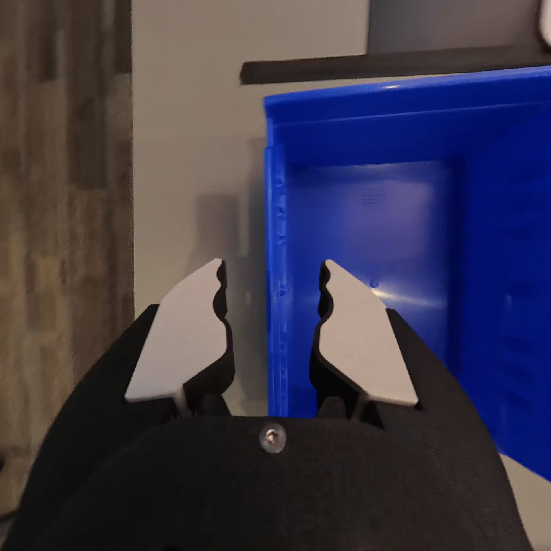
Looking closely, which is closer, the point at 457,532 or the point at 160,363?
the point at 457,532

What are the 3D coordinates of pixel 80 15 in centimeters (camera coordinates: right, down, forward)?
(-87.8, -117.0, 104.0)

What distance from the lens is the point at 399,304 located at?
10.16 inches

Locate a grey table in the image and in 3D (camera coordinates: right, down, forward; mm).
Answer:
[194, 149], at (-96, -149, 274)

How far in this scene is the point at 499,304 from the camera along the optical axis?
0.213 meters

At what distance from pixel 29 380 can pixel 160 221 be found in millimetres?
1553

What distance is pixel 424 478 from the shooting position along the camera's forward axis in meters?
0.044

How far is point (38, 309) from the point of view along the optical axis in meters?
1.151

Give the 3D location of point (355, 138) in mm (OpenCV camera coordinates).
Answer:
(71, -122, 205)

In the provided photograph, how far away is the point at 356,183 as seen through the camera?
256mm

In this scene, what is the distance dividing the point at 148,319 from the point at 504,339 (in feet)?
0.931

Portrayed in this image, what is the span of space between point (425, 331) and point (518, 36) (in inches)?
12.26

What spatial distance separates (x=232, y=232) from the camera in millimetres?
275

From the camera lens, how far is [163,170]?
28.0cm

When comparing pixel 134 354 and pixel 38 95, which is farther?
pixel 38 95

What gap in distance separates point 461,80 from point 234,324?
0.929ft

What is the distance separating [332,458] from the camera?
0.152 ft

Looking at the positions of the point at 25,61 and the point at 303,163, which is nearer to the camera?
the point at 303,163
